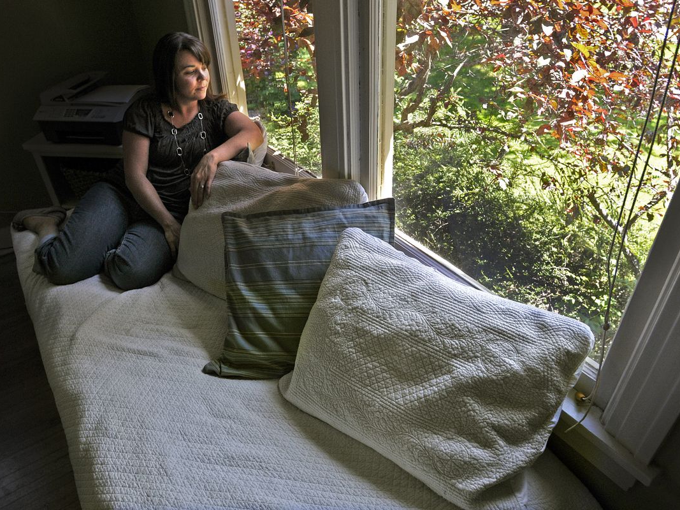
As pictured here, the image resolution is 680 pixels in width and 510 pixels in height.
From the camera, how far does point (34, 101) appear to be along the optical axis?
2376mm

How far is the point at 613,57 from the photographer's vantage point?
0.81 m

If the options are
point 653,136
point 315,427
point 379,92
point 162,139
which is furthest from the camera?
point 162,139

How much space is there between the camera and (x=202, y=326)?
1.32m

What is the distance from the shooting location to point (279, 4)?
1589 millimetres

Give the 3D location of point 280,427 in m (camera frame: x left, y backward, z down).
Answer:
(0.13, -1.02, 0.38)

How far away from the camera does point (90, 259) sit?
1.56 meters

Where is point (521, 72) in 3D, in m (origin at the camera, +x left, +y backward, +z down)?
(-0.38, -0.97, -0.39)

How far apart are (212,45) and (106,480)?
5.67 feet

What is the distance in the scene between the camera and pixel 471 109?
1109mm

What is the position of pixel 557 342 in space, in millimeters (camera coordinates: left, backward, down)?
(-398, -836, 159)

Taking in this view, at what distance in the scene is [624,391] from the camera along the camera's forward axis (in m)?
0.86

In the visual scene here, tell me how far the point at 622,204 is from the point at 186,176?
1.44m

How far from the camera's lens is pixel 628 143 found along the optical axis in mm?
831

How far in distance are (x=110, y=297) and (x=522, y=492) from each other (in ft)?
4.03

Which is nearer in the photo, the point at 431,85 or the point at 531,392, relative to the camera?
the point at 531,392

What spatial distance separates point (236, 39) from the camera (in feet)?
6.56

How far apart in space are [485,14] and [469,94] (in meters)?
0.17

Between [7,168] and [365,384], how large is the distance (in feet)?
7.82

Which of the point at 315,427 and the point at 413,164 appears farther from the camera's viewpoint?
the point at 413,164

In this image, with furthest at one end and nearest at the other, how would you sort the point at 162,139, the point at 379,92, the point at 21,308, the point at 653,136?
the point at 21,308 → the point at 162,139 → the point at 379,92 → the point at 653,136

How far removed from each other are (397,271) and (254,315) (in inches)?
16.0

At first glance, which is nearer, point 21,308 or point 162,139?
point 162,139
